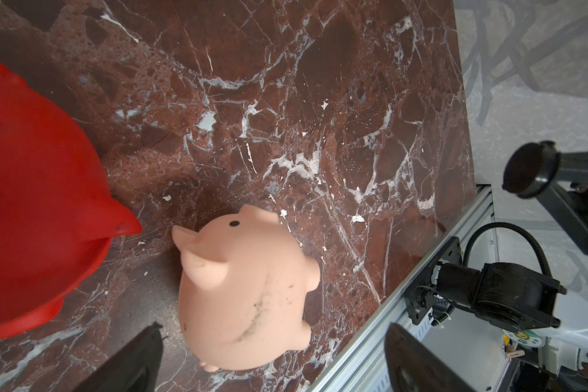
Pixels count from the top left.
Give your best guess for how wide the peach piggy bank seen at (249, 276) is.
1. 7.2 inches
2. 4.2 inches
2. 4.2 inches
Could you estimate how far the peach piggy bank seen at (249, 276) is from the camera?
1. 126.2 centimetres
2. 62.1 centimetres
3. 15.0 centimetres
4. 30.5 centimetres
3. 15.0 centimetres
